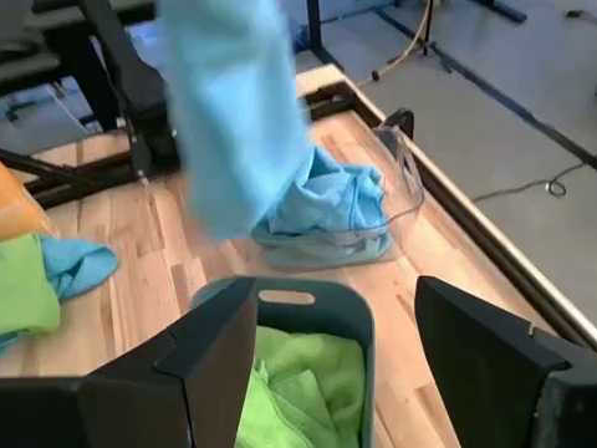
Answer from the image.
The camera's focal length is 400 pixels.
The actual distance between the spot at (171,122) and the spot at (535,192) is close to 63.4 in.
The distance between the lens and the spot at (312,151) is 20.9 in.
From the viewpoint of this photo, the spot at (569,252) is 59.0 in away.
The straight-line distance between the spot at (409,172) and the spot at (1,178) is 22.8 in.
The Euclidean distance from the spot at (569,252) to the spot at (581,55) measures 62.5 in.
